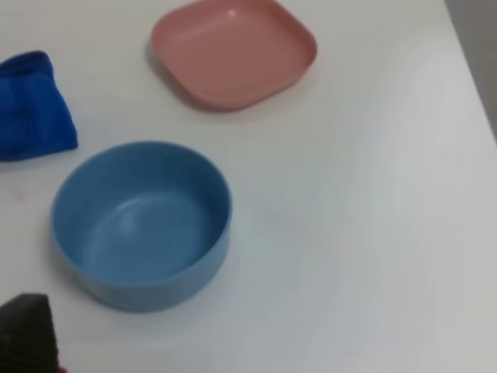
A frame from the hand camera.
> The blue bowl at (140, 218): how wide?
Side to side, the width of the blue bowl at (140, 218) is about 4.5 in.
> Does the blue bowl at (140, 218) or the pink plate at (233, 47) sit farther from the camera?
Between the blue bowl at (140, 218) and the pink plate at (233, 47), the object deeper in the scene is the pink plate.
